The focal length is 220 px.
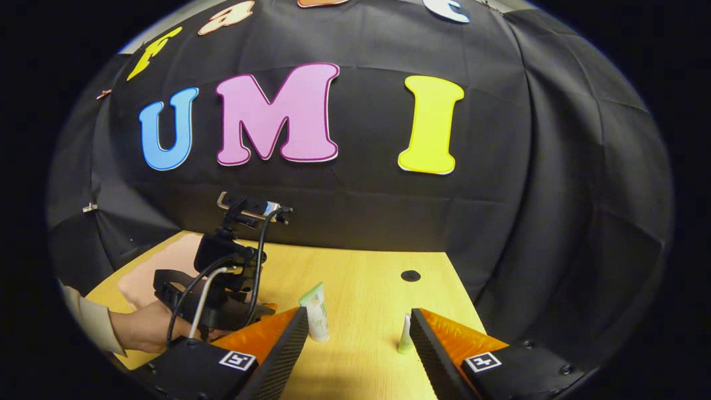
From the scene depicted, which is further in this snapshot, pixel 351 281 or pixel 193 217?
pixel 193 217

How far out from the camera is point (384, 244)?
0.652 meters

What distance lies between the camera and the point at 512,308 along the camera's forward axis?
50.0 centimetres

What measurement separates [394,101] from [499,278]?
753mm

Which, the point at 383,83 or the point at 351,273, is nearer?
the point at 383,83

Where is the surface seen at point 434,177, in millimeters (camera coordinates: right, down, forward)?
(216, -74, 557)

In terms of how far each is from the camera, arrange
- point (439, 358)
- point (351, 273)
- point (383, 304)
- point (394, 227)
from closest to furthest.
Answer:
point (439, 358) < point (383, 304) < point (351, 273) < point (394, 227)

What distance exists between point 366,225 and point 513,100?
2.178ft

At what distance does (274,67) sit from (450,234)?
765 mm

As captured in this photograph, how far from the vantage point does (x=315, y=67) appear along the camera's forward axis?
44.1 centimetres

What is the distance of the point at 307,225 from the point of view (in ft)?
2.073

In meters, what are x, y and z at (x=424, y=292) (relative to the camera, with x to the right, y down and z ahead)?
(0.173, 0.258, 0.461)

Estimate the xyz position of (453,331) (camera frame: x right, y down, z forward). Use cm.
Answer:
(5.8, 8.6, 9.2)

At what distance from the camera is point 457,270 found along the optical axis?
66.5cm

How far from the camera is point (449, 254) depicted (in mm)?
656

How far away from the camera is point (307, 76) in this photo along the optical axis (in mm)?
448

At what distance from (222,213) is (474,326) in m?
0.804

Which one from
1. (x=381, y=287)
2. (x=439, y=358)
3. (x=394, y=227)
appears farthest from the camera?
(x=394, y=227)

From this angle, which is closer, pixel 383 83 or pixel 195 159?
pixel 383 83

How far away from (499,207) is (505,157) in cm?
18.6

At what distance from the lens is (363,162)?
1.784ft

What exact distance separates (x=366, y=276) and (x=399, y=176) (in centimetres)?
31.7

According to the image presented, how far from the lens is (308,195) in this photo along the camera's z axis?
0.583 meters
